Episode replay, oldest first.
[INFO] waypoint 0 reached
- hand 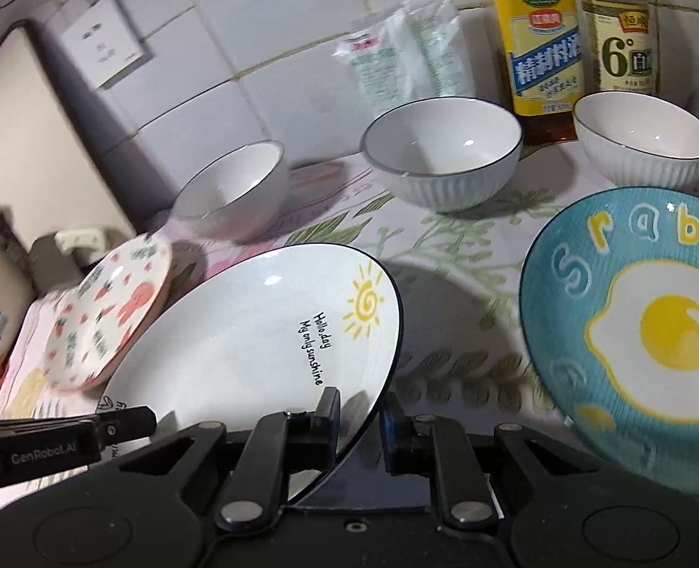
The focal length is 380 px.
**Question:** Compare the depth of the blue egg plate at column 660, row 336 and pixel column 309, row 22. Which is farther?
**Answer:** pixel column 309, row 22

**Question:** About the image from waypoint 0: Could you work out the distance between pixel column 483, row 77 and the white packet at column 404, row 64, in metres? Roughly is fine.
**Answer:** 0.08 m

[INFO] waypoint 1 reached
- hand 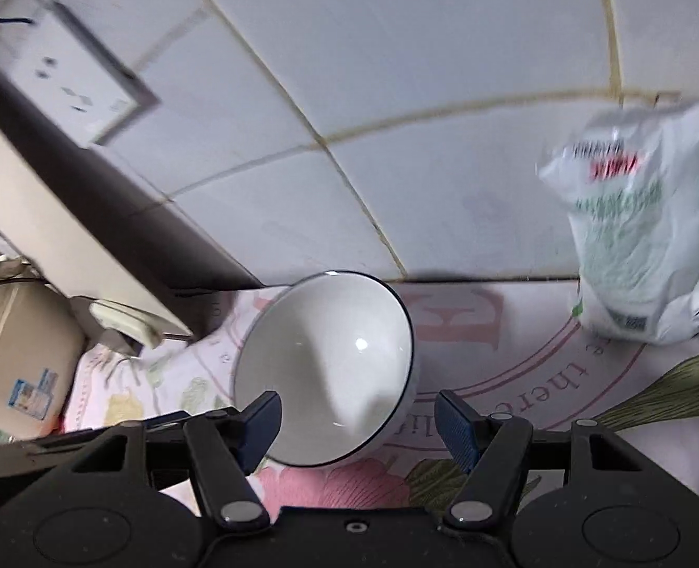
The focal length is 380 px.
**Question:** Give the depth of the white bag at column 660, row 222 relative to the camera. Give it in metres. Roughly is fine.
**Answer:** 0.12 m

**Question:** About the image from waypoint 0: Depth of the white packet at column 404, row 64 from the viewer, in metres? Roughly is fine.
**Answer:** 0.31 m

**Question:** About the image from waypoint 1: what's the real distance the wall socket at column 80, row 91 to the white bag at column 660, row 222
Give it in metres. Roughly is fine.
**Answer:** 0.32 m

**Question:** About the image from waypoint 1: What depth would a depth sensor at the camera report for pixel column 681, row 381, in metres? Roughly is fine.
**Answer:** 0.16 m

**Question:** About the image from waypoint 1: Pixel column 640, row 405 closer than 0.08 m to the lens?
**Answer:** no

